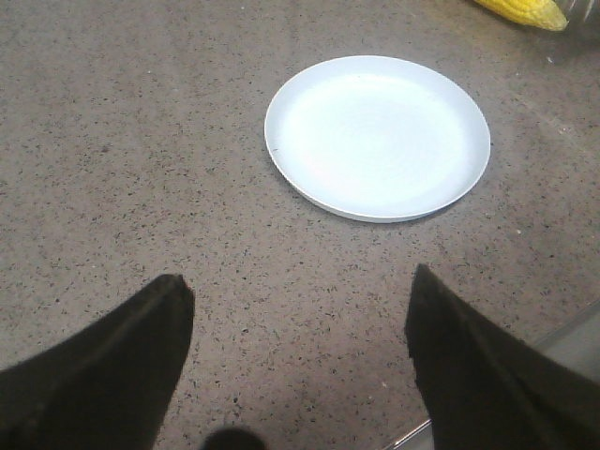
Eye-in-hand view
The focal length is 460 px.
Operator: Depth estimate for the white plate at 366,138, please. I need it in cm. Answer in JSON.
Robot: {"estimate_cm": 39.2}
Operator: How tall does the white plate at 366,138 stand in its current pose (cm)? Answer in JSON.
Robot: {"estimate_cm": 1.8}
